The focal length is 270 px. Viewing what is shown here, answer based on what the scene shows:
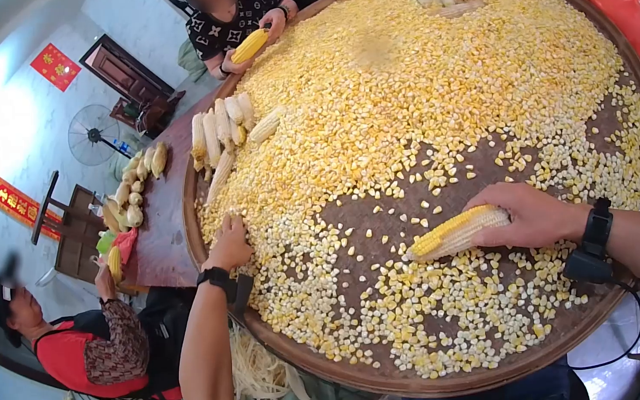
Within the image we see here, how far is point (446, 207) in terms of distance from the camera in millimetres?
374

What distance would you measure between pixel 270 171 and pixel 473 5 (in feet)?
2.138

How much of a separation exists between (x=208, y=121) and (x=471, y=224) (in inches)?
28.97

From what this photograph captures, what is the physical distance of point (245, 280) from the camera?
44.5cm

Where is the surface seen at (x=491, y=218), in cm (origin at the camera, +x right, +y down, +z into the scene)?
(22.2, 2.8, 29.2)

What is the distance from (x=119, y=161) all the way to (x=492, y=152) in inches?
140.07

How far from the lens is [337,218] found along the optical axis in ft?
1.552

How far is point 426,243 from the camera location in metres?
0.332

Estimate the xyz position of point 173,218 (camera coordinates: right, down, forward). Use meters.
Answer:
(-0.524, 0.075, 0.839)

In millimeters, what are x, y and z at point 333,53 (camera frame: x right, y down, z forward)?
(33, -366, 590)

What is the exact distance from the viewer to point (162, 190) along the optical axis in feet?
3.260

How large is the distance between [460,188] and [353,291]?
0.236 meters

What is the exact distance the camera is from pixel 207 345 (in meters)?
0.287

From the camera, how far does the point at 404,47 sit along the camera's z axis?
48.9 cm

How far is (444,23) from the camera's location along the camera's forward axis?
0.469m

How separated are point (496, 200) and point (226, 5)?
112.9cm

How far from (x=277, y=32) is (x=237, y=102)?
267 millimetres

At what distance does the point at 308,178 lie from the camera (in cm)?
51.4
